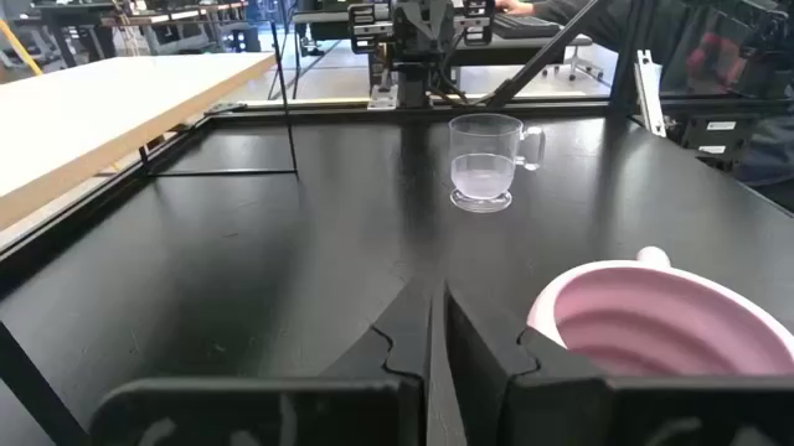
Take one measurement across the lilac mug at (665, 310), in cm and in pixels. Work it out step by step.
Physical size ≈ 7.7 cm
Edge pixels: (531, 310), (763, 310)
Size in pixels = 763 − 531 = 232 px
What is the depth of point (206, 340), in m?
0.278
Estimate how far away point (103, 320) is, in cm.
30.0
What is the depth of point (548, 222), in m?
0.394
